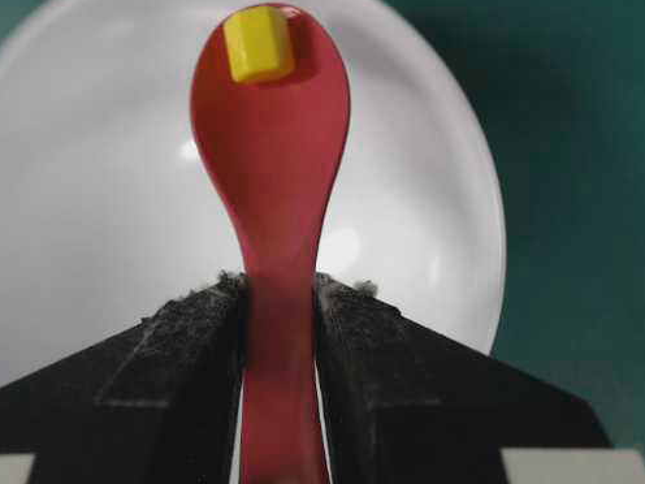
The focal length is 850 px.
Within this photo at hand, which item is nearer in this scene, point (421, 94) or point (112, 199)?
point (421, 94)

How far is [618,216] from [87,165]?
0.539ft

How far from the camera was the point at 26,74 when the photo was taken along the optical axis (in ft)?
0.74

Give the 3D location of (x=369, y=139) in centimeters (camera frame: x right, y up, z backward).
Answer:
(1.4, 3.0, -25.0)

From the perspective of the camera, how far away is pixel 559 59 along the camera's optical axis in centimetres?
26.7

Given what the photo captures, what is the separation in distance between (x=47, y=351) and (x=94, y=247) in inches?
1.44

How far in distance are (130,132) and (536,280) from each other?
5.31 inches

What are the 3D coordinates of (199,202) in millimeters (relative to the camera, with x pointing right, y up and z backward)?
(-39, 13, -271)

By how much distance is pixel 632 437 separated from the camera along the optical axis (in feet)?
0.87

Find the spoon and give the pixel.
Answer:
(272, 139)

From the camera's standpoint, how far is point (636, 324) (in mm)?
264

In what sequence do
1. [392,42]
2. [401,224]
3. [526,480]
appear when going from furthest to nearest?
[401,224]
[392,42]
[526,480]

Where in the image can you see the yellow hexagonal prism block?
(259,43)

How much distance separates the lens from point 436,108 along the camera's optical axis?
21.4 cm

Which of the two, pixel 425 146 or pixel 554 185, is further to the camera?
pixel 554 185

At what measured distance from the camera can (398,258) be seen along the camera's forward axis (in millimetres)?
249

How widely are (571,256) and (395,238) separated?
0.193 feet

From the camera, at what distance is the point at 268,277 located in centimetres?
16.5

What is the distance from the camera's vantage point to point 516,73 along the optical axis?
26.9 cm
